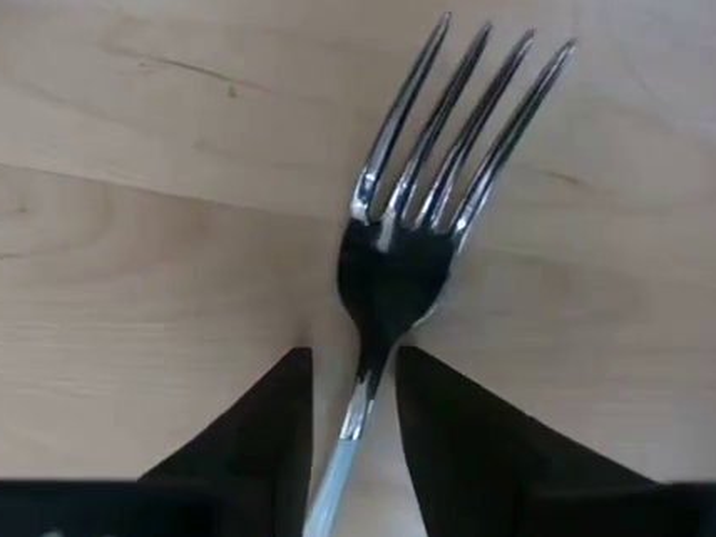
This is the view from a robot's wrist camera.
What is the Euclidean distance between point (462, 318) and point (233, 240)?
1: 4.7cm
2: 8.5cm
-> 1: 4.7cm
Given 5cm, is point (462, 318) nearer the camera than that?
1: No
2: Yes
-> 1: No
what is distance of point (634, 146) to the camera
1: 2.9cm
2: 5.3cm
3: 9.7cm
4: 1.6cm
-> 3: 9.7cm
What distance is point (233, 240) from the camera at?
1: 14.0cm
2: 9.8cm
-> 2: 9.8cm
